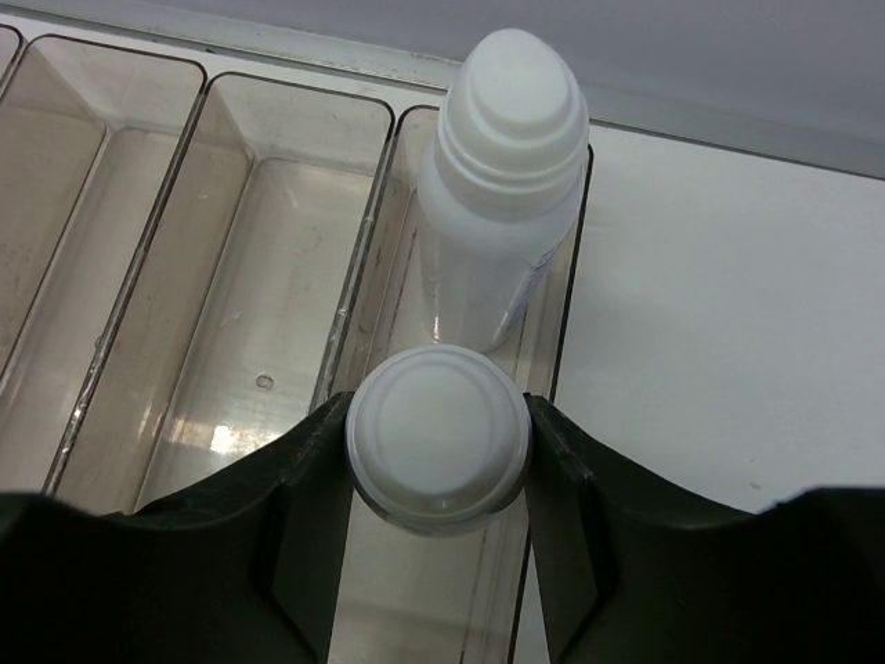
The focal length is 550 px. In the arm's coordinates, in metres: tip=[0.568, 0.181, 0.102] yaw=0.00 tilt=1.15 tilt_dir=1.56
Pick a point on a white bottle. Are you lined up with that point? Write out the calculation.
White bottle: pixel (437, 436)
Where the gripper would land, going straight down: (437, 406)
Offset right in the picture ≈ 0.000 m
Offset up in the picture ≈ -0.012 m
Picture right, in the arm's axes = (cos(yaw), sin(yaw)) = (cos(0.00), sin(0.00)) = (1.000, 0.000)
Picture up, in the arm's axes = (-sin(yaw), cos(yaw)) = (0.000, 1.000)
Move = offset right × picture right + offset up × picture up = 0.000 × (1.000, 0.000) + (-0.012) × (0.000, 1.000) = (0.000, -0.012) m
Target = tip + move = (0.568, 0.181) + (0.000, -0.012) = (0.568, 0.169) m
Length of the move = √(0.000² + (-0.012)²) = 0.012 m
Lined up (within 0.02 m)? 0.012 < 0.02, so yes
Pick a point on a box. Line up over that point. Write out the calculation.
Box: pixel (210, 89)
Where the gripper would land, going straight down: (437, 406)
Offset right in the picture ≈ -0.092 m
Offset up in the picture ≈ 0.134 m
Picture right, in the arm's axes = (cos(yaw), sin(yaw)) = (cos(0.00), sin(0.00)) = (1.000, 0.000)
Picture up, in the arm's axes = (-sin(yaw), cos(yaw)) = (0.000, 1.000)
Move = offset right × picture right + offset up × picture up = -0.092 × (1.000, 0.000) + 0.134 × (0.000, 1.000) = (-0.092, 0.134) m
Target = tip + move = (0.568, 0.181) + (-0.092, 0.134) = (0.476, 0.315) m
Length of the move = √((-0.092)² + 0.134²) = 0.163 m
Lined up before moving (within 0.02 m)? 0.163 ≥ 0.02, so no
